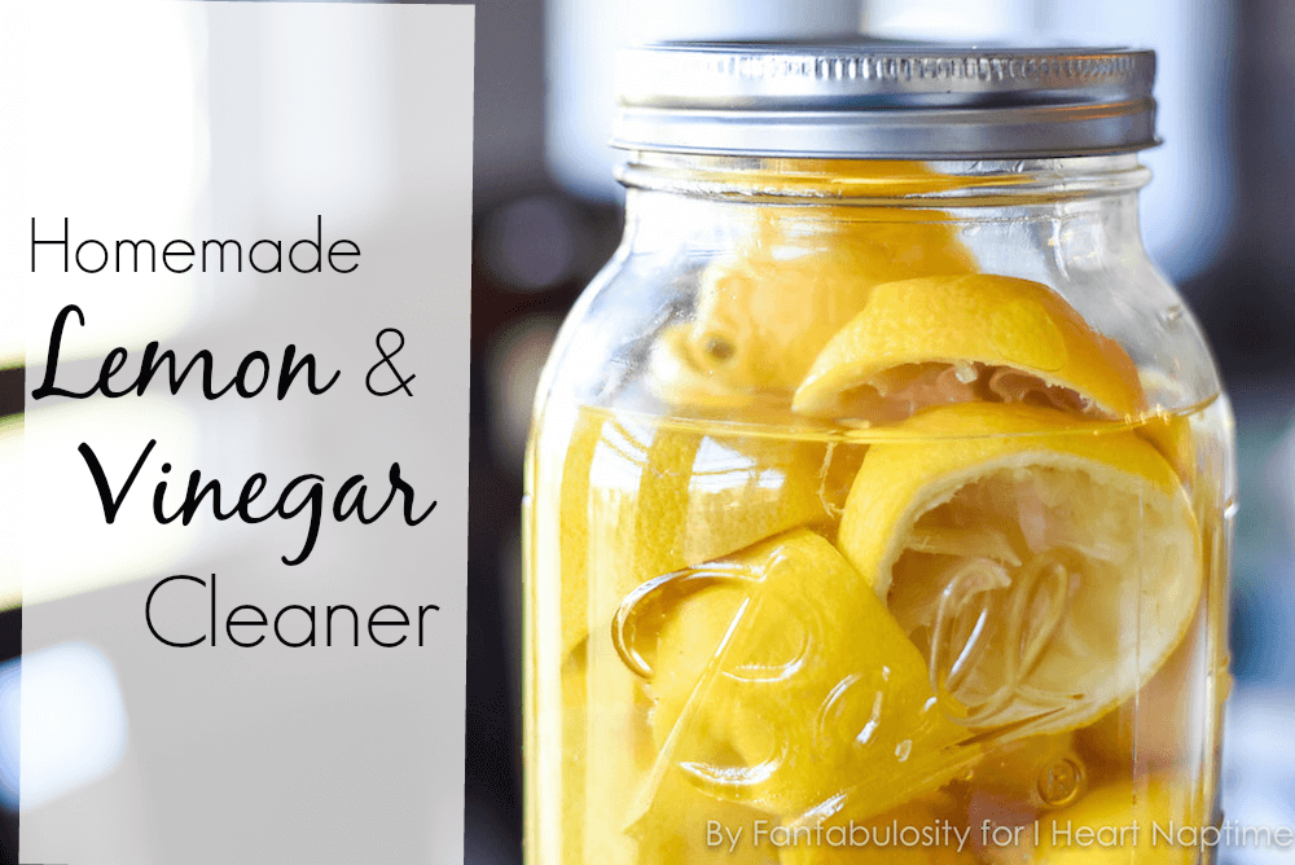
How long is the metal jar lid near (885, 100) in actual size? About 7.5 cm.
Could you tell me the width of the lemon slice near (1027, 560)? Around 5.1 cm, I'd say.
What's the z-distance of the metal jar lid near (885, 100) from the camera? 26.4 cm from the camera.
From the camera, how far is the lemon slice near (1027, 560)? Depth: 27.0 cm.
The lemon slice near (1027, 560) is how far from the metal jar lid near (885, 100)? That's roughly 6.7 cm.
